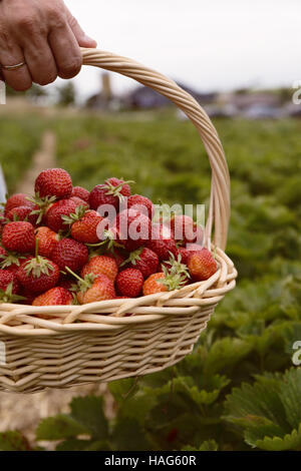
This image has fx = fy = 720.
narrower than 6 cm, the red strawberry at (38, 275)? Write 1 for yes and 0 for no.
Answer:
1
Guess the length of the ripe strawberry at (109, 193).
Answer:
3.8 cm
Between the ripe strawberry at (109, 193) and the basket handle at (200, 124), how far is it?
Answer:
10.2 cm
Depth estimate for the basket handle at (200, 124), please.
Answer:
63.6 cm
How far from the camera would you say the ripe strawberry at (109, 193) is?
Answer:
61.8 cm
